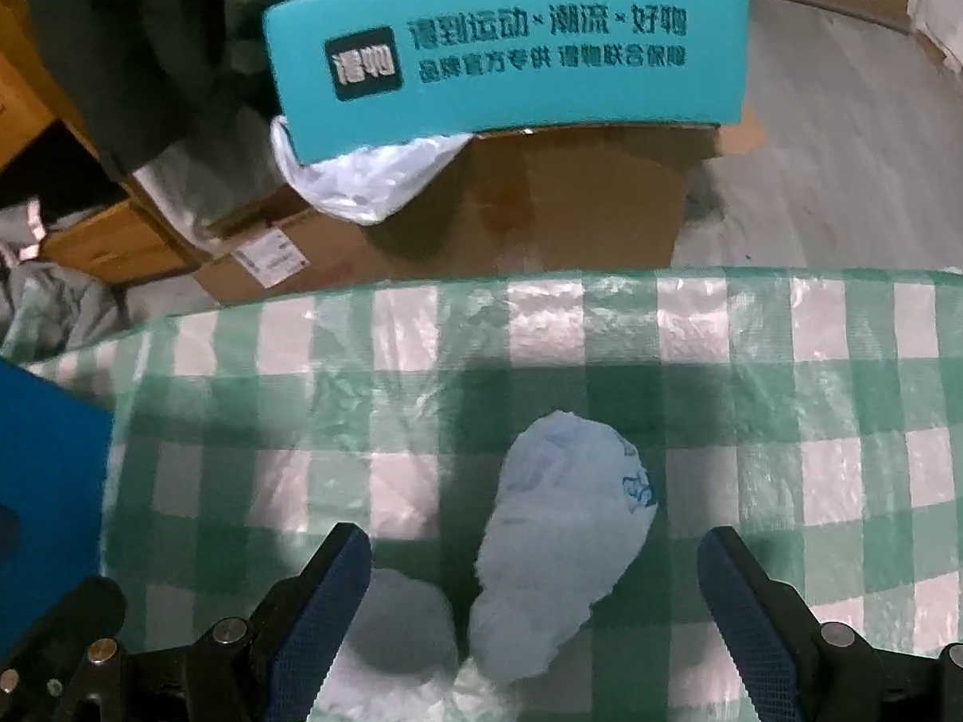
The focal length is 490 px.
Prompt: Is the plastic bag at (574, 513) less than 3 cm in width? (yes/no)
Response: No

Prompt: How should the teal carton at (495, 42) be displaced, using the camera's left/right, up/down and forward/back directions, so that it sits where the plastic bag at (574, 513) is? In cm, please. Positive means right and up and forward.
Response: 3.8, -27.4, -11.2

